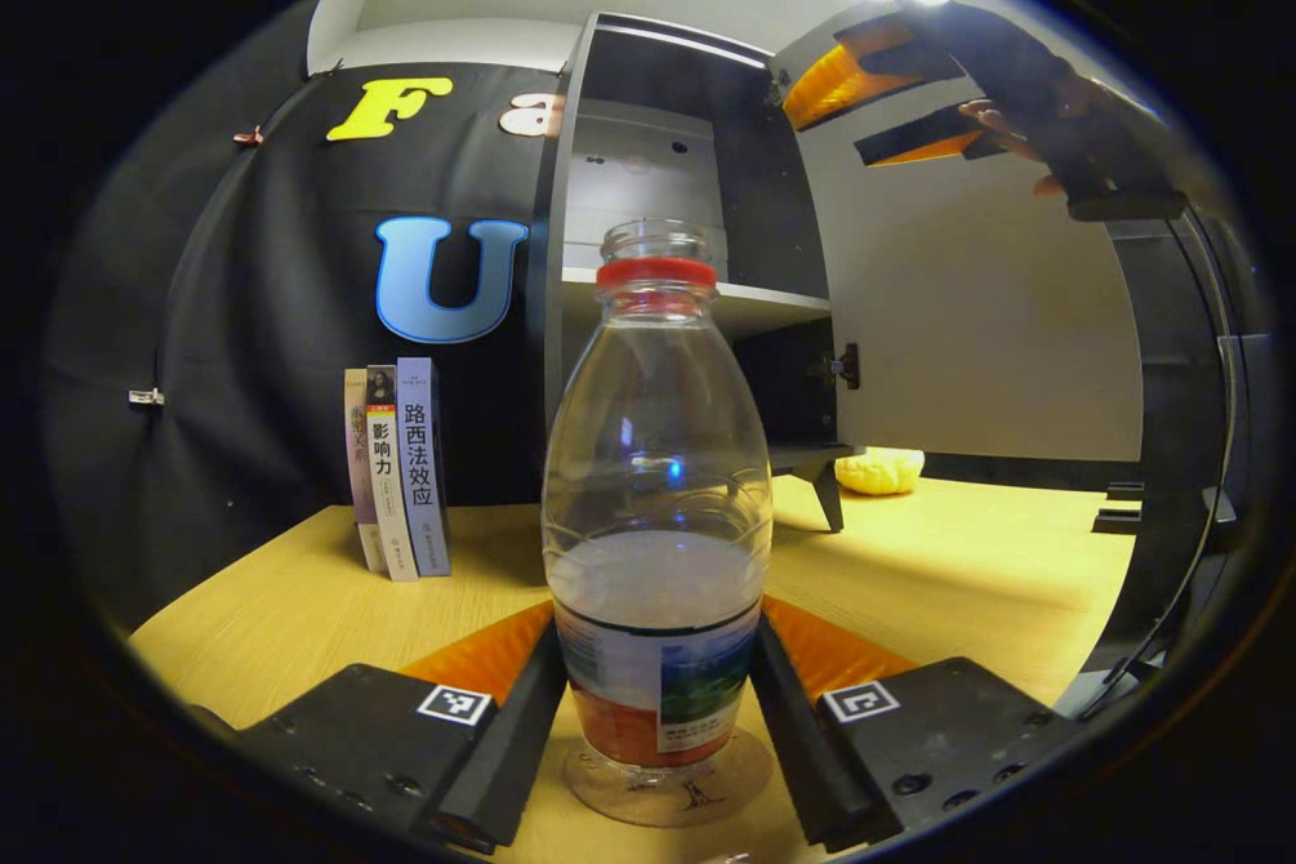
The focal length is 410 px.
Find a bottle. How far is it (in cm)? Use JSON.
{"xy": [659, 462], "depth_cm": 9.2}
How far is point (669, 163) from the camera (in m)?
0.698
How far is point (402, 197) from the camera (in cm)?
63.3
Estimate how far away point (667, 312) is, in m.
0.102
